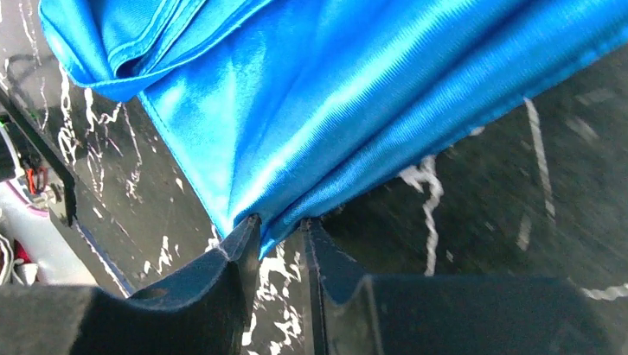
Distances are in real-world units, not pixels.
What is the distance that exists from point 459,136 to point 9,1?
0.332 metres

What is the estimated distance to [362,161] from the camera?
118mm

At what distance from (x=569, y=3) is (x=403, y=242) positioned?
7.9 centimetres

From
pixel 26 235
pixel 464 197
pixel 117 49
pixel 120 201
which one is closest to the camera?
pixel 464 197

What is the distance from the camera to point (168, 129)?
17.2 cm

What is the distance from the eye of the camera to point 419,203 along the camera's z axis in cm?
12.0

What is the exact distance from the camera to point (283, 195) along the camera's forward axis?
134 mm

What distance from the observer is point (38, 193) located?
37.4 cm

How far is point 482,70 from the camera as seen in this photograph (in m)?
0.091

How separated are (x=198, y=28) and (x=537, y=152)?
0.125 m

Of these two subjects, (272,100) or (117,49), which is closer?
(272,100)

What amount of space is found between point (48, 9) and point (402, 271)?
21.3cm

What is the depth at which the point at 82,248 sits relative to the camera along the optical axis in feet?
1.190

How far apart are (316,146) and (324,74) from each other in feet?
0.073

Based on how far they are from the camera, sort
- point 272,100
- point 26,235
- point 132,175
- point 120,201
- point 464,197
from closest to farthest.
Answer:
point 464,197 < point 272,100 < point 132,175 < point 120,201 < point 26,235

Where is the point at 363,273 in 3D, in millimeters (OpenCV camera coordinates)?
(12, 23, 89)

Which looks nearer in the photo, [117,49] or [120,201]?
[117,49]

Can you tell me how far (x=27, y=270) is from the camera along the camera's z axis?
21.58 inches

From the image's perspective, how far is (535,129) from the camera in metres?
0.094

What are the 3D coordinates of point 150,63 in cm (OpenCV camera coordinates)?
(-7.3, -5.1, 16.4)

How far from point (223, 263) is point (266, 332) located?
126 mm

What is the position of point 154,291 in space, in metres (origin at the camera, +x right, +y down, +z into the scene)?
(-0.032, 0.023, 0.073)

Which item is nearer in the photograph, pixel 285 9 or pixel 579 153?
pixel 579 153
